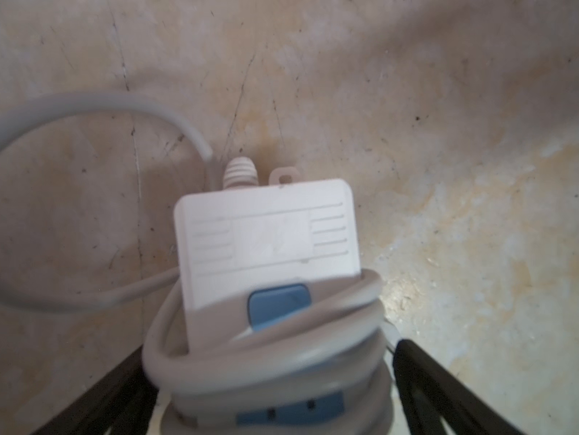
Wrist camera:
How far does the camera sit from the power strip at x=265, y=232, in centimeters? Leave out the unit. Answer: 7.4
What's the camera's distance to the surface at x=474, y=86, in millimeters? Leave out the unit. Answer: 151
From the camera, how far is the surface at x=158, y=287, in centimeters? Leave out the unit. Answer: 12.0
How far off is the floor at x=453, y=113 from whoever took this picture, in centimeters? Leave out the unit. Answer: 14.8
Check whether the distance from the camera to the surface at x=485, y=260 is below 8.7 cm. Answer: No
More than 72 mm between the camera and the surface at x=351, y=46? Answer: Yes
